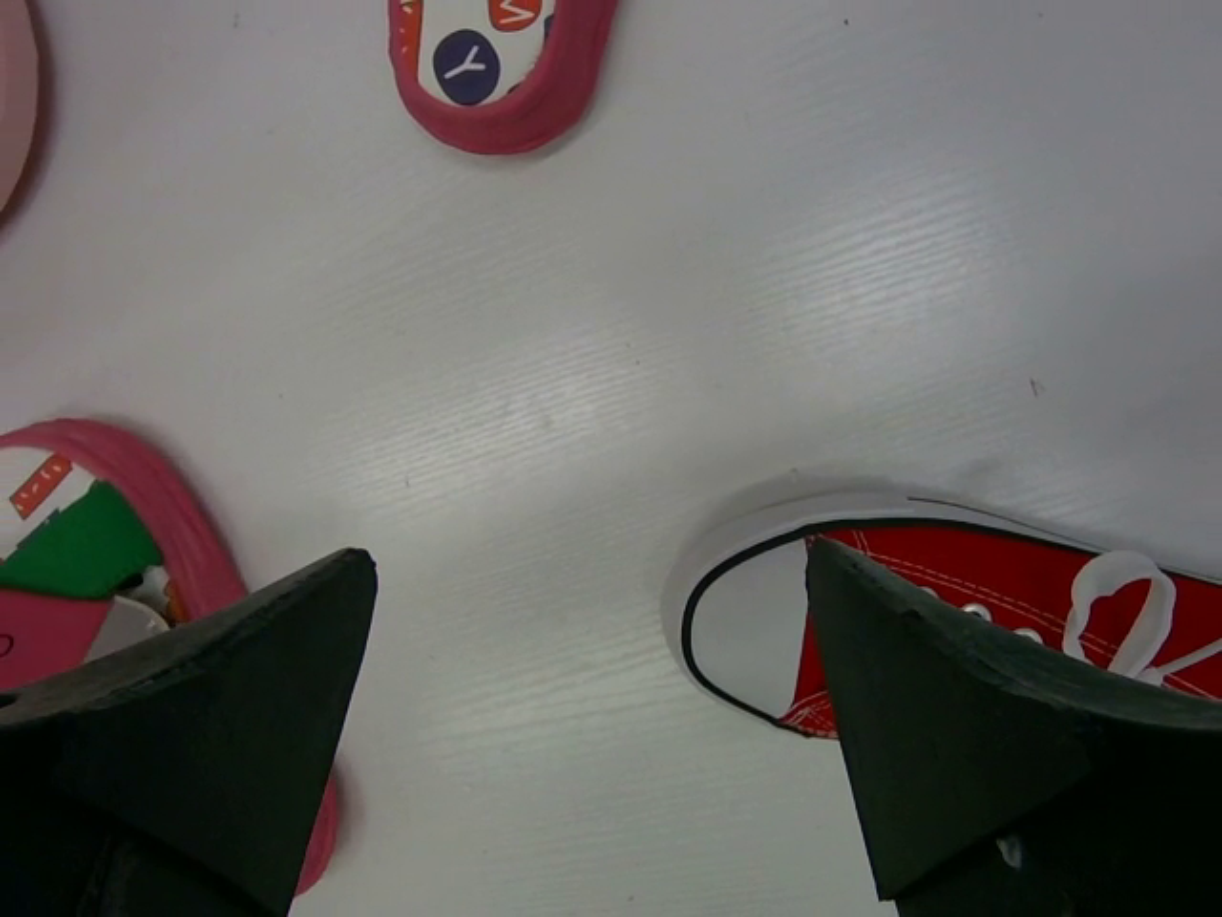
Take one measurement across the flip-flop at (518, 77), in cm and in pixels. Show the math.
Actual size ≈ 7.4 cm
Edge pixels: (396, 77), (596, 77)
Apparent size = 596 - 396 = 200 px
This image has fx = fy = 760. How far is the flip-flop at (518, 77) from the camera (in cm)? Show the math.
Distance from the camera = focal length · actual size / apparent size = 760 · 7.4 / 200 = 28.1 cm
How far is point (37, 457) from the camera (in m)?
0.342
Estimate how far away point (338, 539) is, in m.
0.345
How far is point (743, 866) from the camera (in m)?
0.317
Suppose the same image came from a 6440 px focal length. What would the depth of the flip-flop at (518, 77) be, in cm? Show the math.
Distance from the camera = focal length · actual size / apparent size = 6440 · 7.4 / 200 = 238.3 cm
